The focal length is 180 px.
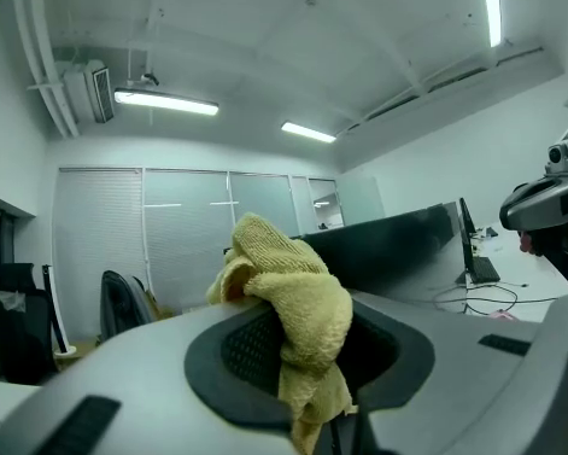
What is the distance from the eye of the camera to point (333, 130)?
4044 millimetres

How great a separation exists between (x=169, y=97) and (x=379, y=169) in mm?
3898

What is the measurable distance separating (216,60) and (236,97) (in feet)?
3.123

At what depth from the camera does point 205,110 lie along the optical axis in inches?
70.45

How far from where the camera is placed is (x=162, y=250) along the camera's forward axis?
205.3 centimetres

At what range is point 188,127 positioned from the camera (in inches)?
92.70

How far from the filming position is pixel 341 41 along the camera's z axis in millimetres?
1615

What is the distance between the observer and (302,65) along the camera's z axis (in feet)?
6.771

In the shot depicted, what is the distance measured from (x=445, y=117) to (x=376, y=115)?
4.989ft

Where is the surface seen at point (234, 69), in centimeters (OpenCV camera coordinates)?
(-70.3, -203.9, 182.8)

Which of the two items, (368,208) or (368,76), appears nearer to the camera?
(368,76)

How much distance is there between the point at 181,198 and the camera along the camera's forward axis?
2251 mm

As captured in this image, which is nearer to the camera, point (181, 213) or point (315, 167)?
point (181, 213)

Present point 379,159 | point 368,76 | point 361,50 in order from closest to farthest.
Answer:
1. point 361,50
2. point 368,76
3. point 379,159

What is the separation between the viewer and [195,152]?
7.895 feet

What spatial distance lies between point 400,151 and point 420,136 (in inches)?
19.33

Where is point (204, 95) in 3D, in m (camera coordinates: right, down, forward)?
(-1.356, -2.092, 2.395)

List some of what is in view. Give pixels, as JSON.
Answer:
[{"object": "cloth", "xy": [292, 308]}]
